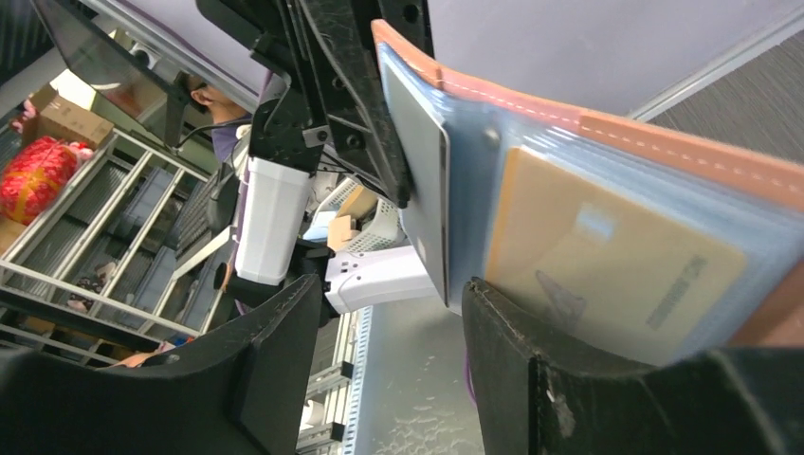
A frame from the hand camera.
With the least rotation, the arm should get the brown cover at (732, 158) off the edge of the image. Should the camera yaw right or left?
left

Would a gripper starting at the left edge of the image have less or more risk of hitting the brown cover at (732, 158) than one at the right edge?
less

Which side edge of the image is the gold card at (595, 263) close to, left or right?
right

